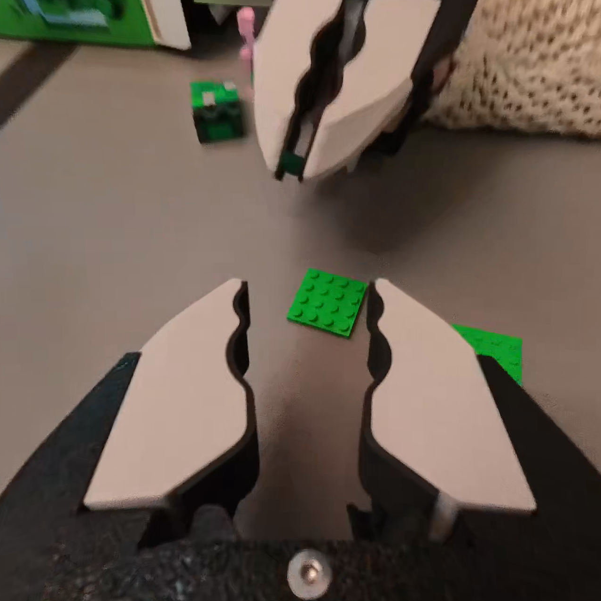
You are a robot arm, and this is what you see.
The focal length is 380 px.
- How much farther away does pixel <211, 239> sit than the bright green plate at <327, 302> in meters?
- 0.031 meters
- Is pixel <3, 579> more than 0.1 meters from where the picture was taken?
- No
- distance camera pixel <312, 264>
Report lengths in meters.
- 0.207 meters
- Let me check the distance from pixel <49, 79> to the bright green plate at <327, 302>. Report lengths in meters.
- 0.319 meters
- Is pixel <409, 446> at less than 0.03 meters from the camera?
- No
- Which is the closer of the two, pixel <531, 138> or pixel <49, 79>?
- Pixel <531, 138>
